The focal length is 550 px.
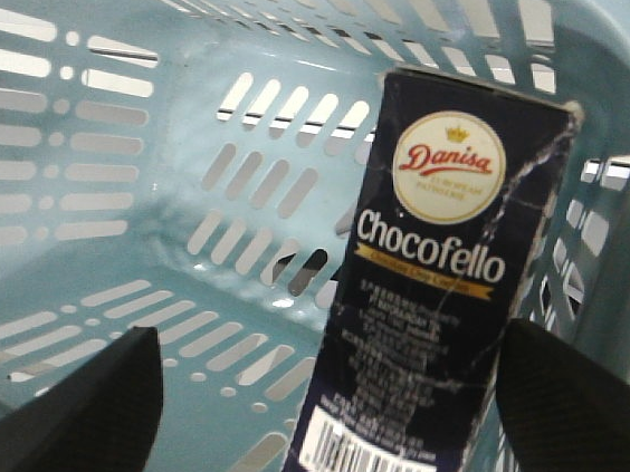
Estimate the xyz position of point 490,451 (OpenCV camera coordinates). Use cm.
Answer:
(5.1, 6.2, 16.0)

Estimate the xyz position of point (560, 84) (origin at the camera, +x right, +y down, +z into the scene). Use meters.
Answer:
(0.086, -0.054, 0.193)

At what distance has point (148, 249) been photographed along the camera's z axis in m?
0.35

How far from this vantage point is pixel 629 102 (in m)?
0.13

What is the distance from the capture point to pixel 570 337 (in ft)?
0.42

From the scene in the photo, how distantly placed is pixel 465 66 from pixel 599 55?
9.0 centimetres

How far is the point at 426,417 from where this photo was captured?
0.394ft

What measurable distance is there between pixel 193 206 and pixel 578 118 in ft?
0.88

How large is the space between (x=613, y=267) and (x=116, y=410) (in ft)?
0.34

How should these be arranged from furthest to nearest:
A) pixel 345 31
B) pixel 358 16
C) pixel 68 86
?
1. pixel 68 86
2. pixel 345 31
3. pixel 358 16

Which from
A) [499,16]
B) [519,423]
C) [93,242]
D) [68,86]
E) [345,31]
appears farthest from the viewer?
[93,242]

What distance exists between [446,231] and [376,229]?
16 millimetres

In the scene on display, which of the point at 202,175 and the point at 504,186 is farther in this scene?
the point at 202,175

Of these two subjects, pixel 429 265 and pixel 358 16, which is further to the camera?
pixel 358 16

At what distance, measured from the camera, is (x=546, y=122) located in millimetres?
108

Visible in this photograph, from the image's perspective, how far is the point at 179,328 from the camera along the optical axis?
0.971 ft

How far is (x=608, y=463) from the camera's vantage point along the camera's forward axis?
79 mm

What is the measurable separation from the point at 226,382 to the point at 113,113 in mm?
162

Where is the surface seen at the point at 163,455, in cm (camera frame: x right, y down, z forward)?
(-5.5, 8.1, 20.6)

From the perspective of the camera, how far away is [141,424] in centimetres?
10.9

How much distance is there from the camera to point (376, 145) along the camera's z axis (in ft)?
0.40

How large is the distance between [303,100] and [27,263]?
168 millimetres
